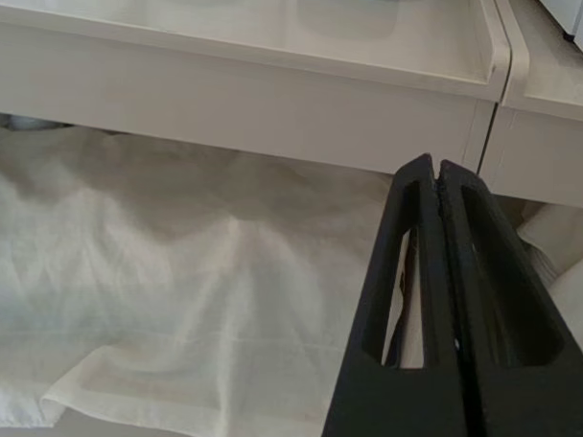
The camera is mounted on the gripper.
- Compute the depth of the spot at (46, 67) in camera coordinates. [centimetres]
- About 57.5 centimetres.
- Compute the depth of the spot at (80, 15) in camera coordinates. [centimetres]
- About 54.5 centimetres.
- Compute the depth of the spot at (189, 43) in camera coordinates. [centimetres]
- About 53.4 centimetres.
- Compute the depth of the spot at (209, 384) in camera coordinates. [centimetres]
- About 82.6 centimetres.
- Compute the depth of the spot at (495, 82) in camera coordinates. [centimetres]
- About 50.1 centimetres.
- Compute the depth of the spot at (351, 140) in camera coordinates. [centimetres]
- About 56.2 centimetres.
